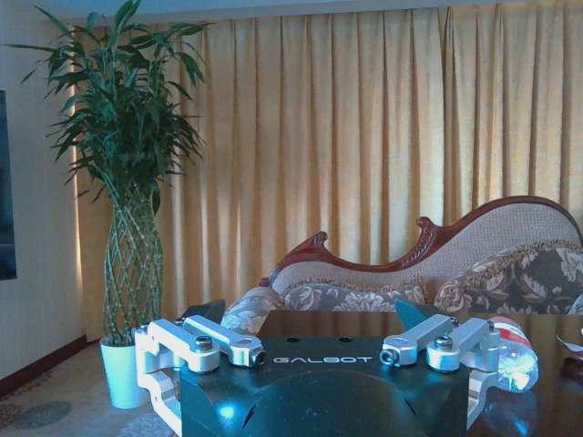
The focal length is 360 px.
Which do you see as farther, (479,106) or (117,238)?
(479,106)

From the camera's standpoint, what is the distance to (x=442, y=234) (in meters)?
1.95

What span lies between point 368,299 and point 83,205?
7.167 feet

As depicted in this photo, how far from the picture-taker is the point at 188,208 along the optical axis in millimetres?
2592

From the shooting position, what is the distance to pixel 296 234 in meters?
2.53

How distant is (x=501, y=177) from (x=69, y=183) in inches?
118.59

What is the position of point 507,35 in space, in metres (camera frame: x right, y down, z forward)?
(1.433, -1.258, 2.378)

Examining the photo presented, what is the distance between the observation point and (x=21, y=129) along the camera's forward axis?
2167mm

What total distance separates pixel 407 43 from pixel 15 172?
2612mm

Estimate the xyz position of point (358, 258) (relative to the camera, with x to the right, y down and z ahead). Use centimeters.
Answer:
(44.8, 24.2, 247.1)

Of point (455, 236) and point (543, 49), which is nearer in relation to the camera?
point (455, 236)

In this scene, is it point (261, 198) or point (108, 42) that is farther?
point (261, 198)

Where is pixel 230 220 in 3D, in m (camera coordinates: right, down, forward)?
(-0.447, -0.016, 2.575)

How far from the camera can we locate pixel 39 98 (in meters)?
2.31

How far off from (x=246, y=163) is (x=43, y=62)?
4.797 ft

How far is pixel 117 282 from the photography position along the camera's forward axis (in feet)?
6.39

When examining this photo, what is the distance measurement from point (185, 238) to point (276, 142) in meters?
0.95

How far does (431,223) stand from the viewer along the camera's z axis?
1.94m

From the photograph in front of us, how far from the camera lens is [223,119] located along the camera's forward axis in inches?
99.96

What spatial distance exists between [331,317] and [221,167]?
196.5 cm

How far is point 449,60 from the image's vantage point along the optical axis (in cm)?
240.1
